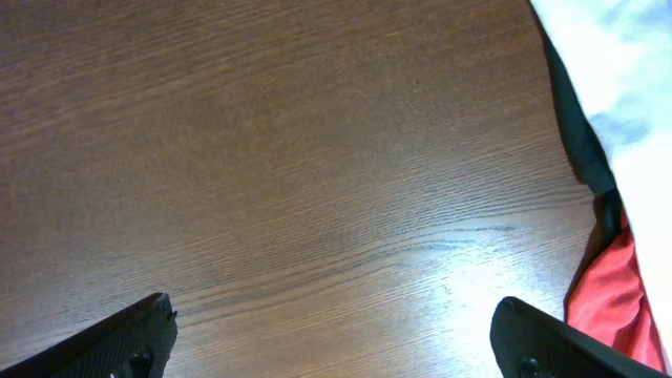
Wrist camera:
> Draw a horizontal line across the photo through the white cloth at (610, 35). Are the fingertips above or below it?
below
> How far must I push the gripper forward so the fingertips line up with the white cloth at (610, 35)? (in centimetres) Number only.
17.4
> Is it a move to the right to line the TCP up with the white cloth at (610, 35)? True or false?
true
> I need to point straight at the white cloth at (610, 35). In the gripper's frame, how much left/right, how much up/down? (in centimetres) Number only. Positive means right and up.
18.2, 7.0
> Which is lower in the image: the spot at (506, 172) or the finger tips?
the finger tips
